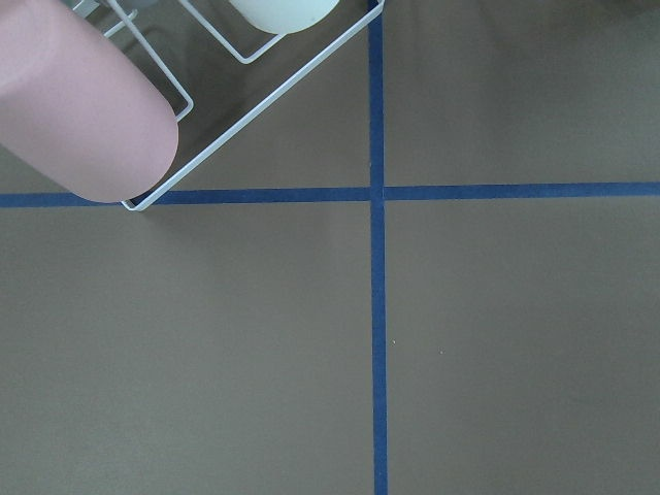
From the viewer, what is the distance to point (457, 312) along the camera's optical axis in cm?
34.3

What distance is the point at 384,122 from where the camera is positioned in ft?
1.101

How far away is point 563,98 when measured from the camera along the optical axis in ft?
1.094

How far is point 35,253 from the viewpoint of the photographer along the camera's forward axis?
1.124ft

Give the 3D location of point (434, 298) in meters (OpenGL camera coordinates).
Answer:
(0.074, -0.034, -0.343)

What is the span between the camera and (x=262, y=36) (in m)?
0.331

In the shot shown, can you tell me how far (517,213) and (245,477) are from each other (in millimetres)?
273

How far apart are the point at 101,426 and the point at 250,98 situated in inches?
10.24

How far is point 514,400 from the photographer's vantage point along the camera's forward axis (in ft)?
1.137

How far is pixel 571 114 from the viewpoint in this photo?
334mm

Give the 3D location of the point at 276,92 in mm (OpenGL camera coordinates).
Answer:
(-37, 109, -331)

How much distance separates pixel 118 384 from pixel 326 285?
168 millimetres

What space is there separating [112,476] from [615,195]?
1.363 ft

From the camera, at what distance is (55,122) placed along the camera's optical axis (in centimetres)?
20.3

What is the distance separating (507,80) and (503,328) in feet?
0.571

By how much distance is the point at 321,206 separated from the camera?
1.114 feet

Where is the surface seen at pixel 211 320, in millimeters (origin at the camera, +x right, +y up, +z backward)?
(-85, -50, -345)

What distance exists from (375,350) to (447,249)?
88mm
